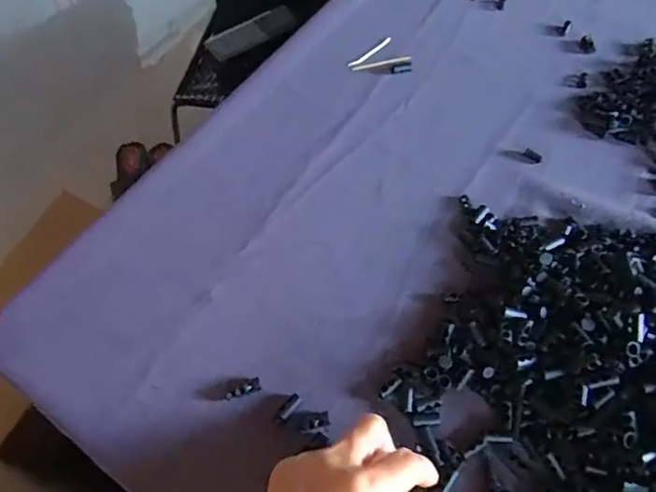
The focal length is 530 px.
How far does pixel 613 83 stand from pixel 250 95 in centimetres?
33.3

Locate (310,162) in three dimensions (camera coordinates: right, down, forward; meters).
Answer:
(-0.015, -0.073, 0.464)

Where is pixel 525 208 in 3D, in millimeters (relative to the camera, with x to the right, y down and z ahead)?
(159, -30, 428)

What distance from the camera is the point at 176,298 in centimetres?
39.8

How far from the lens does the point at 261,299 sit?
1.310 feet

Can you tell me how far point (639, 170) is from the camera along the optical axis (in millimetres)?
445

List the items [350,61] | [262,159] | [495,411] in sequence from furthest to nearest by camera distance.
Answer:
[350,61]
[262,159]
[495,411]

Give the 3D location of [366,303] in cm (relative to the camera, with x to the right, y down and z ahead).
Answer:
(2.9, 4.3, 39.9)

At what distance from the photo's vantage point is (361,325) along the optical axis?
388 mm

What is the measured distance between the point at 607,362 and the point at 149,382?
0.986ft

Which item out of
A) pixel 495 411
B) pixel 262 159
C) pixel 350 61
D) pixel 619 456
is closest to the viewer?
pixel 619 456

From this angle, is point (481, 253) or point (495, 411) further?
point (481, 253)

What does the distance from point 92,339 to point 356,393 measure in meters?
0.192

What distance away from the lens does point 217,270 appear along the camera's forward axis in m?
0.409

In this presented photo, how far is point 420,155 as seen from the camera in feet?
1.538

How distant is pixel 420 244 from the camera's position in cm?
42.0

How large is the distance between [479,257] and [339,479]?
20.0cm

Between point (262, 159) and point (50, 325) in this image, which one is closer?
point (50, 325)

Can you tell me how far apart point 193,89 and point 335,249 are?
44.1 cm

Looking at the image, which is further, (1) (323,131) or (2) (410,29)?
(2) (410,29)

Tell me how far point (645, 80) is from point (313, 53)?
0.306 m

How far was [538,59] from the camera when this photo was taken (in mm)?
517

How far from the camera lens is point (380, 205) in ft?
1.462
